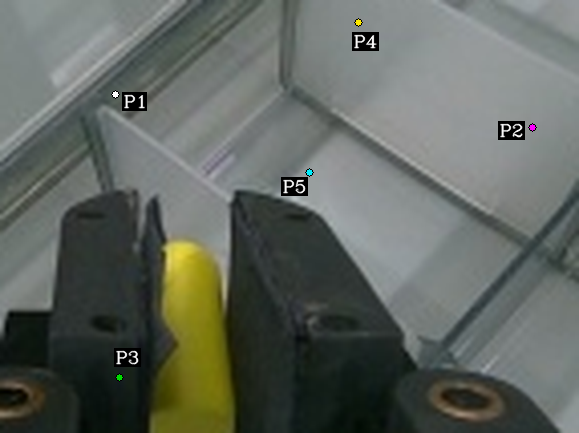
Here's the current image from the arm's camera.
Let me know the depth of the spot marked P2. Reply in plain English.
Approximately 6 in.
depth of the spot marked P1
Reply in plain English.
The camera is 6 in from the spot marked P1.
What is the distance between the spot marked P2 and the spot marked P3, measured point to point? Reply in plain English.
Somewhere around 4 in.
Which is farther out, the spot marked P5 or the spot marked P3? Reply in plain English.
My answer is the spot marked P5.
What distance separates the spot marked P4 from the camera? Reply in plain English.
Approximately 6 in.
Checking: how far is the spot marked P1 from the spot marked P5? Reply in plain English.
I get 2 in.
